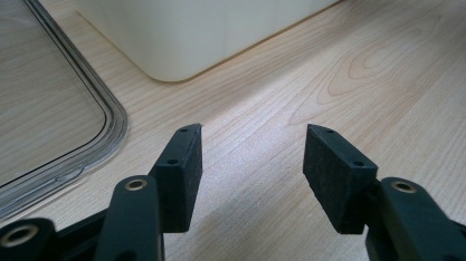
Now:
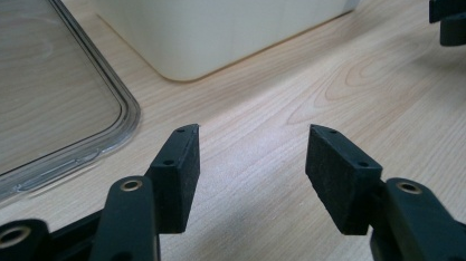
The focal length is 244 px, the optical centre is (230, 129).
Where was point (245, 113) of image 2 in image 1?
[243, 114]
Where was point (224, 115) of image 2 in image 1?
[220, 118]
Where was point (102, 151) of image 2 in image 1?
[85, 167]
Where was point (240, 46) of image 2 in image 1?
[234, 40]
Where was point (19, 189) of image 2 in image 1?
out of view
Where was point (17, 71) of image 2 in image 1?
out of view
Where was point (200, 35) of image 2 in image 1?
[189, 30]
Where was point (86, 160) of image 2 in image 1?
[69, 178]
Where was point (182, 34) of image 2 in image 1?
[169, 30]
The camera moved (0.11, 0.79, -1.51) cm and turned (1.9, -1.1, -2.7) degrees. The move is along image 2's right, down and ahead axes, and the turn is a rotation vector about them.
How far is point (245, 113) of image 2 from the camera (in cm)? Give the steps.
Same point in image 1: (243, 114)
Lens distortion: small
With the camera's turn undone = (243, 114) rotated by (-1.9, 1.1, 2.7) degrees = (248, 123)
Disparity in y = 123 - 113 = 10 px
Pixels from centre = 123 - 129 = -6 px
Depth = (focal length × move down - pixels from centre × move ahead) / disparity = (244 × 0.79 - (-6) × (-1.51)) / 10 = (192.76 - 9.06) / 10 = 183.7 / 10 = 18.4 cm
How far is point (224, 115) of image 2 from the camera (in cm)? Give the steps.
Same point in image 1: (220, 118)
Lens distortion: small
With the camera's turn undone = (220, 118) rotated by (-1.9, 1.1, 2.7) degrees = (225, 126)
Disparity in y = 126 - 115 = 11 px
Pixels from centre = 126 - 129 = -3 px
Depth = (focal length × move down - pixels from centre × move ahead) / disparity = (244 × 0.79 - (-3) × (-1.51)) / 11 = (192.76 - 4.53) / 11 = 188.23 / 11 = 17.1 cm
